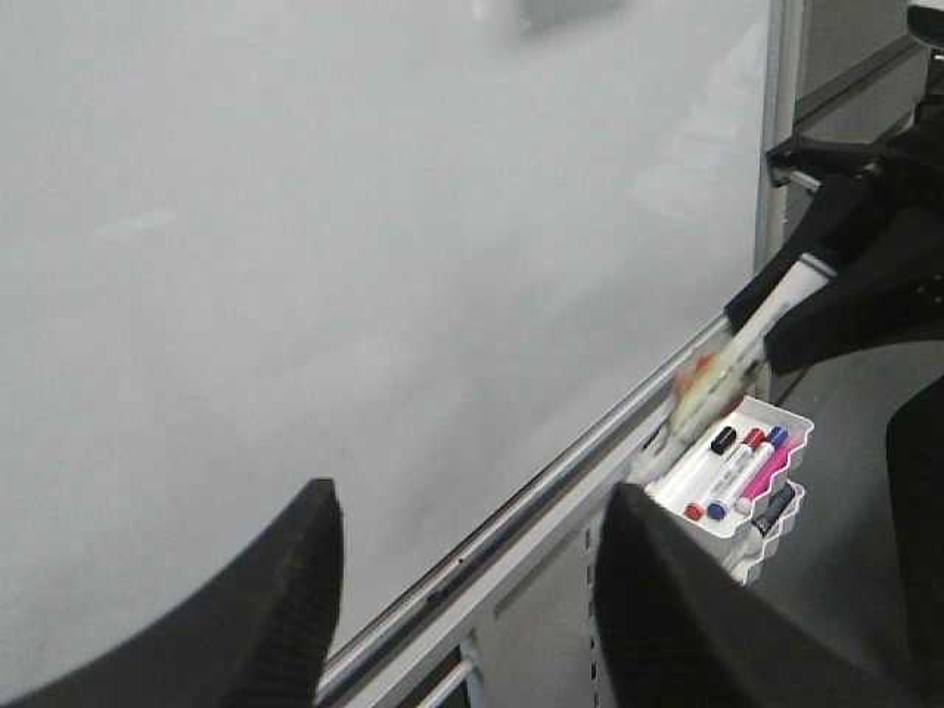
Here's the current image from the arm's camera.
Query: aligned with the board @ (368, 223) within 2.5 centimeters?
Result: no
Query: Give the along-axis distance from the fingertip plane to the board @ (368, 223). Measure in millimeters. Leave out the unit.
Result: 233
